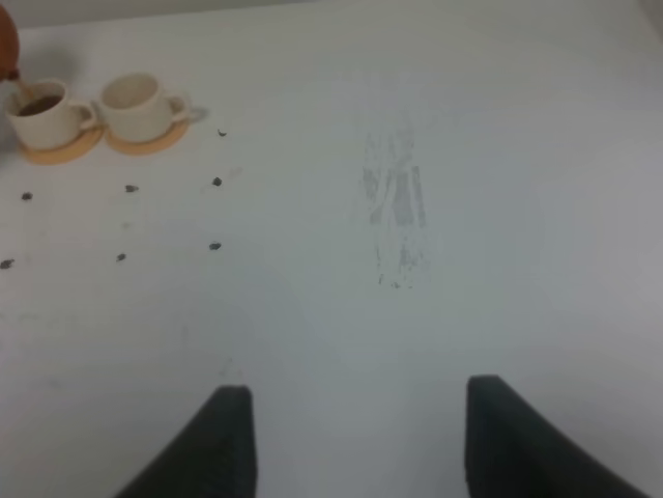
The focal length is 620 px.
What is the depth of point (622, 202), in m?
0.47
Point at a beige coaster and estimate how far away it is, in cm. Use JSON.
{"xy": [84, 144], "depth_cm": 56.0}
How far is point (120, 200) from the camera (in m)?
0.52
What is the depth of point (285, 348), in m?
0.41
